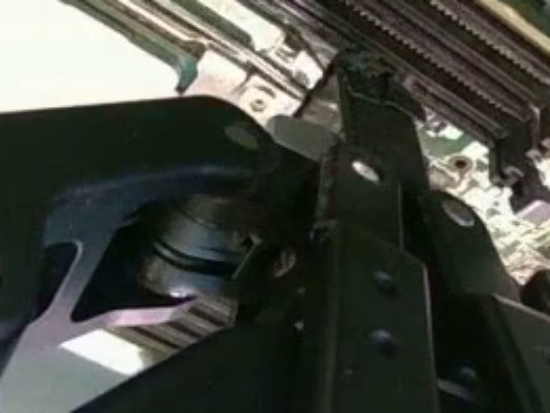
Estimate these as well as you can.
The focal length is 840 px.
The depth of the point at [496, 28] is 15 cm.
Measured from the camera, the point at [317, 7] sits behind the point at [218, 173] by 5 cm.
The straight-line distance between the point at [496, 28] and the point at [20, 239] is 10 cm.
